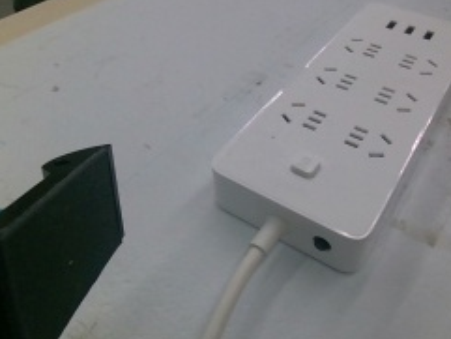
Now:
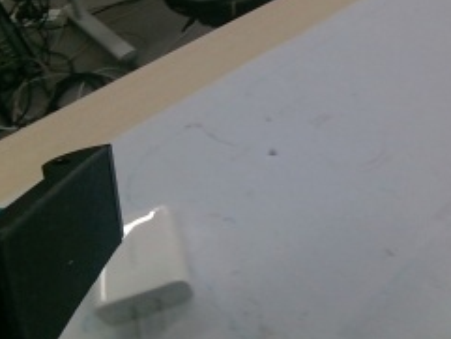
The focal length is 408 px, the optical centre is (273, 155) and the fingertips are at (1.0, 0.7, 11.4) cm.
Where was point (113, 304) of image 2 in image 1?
out of view
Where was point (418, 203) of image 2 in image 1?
[180, 108]
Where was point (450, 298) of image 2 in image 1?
[192, 170]
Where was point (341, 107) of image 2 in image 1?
[127, 50]
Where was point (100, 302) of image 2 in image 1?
out of view
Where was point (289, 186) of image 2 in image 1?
[65, 111]
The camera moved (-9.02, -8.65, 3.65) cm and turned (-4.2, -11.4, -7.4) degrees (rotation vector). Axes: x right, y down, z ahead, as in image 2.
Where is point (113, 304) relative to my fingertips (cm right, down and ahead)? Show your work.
Same point in image 1: out of view, so can't triangulate
Estimated depth ≈ 19.6 cm
Right of the camera = (x − centre x) × depth / focal length = (113 − 273) × 19.6 / 408 = -7.7 cm
Down from the camera = (y − centre y) × depth / focal length = (304 − 155) × 19.6 / 408 = 7.2 cm
From the fingertips = (right, down, depth) − fingertips = (-7.7, 7.2, 19.6) − (1.0, 0.7, 11.4) = (-8.7, 6.5, 8.2) cm
Would closing now pinch that exact spot? no
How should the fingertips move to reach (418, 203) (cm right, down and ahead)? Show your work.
Same point in image 1: (180, 108)
Lens distortion: small
Corrected for the turn = (180, 108) rotated by (4.2, 11.4, 7.4) degrees = (271, 73)
Parallax in x = 271 − 418 = -147 px
Pixels from centre = 271 − 273 = -2 px
Depth = (focal length × move right − pixels from centre × move ahead) / parallax = (408 × (-9.02) − (-2) × 3.65) / (-147) = (-3680.16 − (-7.3)) / (-147) = -3672.86 / (-147) = 25.0 cm
Right of the camera = (x − centre x) × depth / focal length = (418 − 273) × 25.0 / 408 = 8.9 cm
Down from the camera = (y − centre y) × depth / focal length = (203 − 155) × 25.0 / 408 = 2.9 cm
From the fingertips = (right, down, depth) − fingertips = (8.9, 2.9, 25.0) − (1.0, 0.7, 11.4) = (7.9, 2.2, 13.6) cm
Would closing now pinch that exact spot? no
